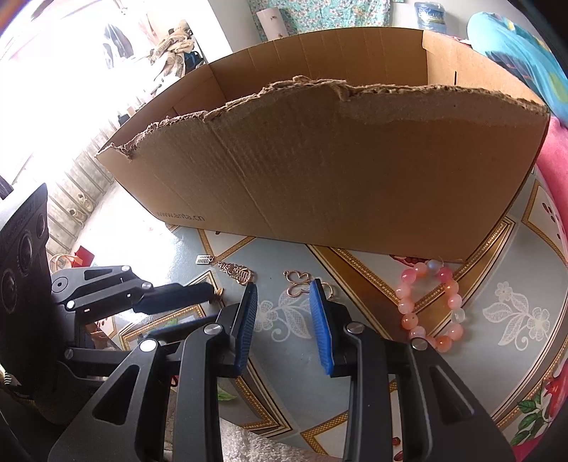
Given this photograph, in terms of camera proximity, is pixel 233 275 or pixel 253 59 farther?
pixel 253 59

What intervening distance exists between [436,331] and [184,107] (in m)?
0.332

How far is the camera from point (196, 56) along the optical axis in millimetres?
1449

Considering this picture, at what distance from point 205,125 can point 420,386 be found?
0.128 metres

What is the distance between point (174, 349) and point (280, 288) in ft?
0.276

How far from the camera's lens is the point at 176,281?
176 mm

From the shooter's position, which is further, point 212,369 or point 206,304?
point 206,304

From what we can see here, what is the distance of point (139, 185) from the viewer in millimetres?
158

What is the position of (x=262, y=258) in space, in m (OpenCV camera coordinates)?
(-0.014, 0.017, 0.162)

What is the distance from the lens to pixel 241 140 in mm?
86

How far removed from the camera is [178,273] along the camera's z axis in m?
0.180

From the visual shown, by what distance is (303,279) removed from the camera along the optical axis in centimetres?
14.3

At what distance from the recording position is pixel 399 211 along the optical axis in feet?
0.308

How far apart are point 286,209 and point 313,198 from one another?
0.021 metres

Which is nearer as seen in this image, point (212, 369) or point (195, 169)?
point (212, 369)

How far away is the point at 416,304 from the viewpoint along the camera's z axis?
10.8cm

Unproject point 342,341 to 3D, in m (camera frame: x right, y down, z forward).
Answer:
(0.024, 0.041, 0.076)
